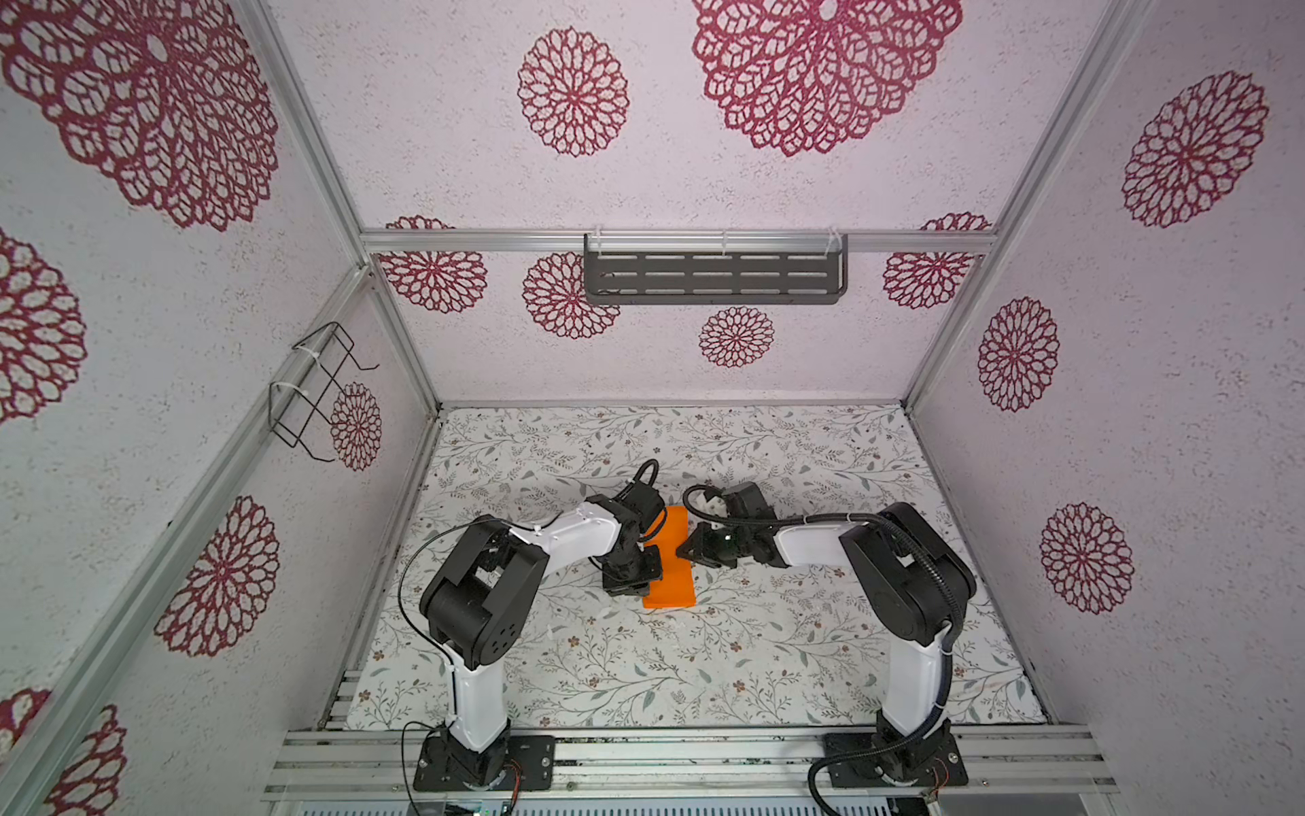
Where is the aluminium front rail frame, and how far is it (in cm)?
(312, 761), 76.7 cm
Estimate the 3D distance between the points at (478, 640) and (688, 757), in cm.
46.2
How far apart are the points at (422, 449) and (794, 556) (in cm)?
91.0
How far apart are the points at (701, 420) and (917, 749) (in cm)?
76.6
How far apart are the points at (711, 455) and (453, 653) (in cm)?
73.2
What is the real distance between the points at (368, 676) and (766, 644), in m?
0.67
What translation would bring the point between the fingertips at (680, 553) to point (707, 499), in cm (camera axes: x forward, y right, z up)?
-2.9, 4.8, 10.8
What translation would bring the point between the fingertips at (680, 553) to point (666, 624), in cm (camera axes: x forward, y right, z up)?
-8.9, -3.0, -10.7
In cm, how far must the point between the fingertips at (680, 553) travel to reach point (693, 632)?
15.4
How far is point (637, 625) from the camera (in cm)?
89.2
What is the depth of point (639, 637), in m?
0.88
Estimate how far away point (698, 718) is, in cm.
79.7
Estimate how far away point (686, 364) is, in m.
1.21
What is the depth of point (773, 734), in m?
0.79
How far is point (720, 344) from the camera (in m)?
1.17
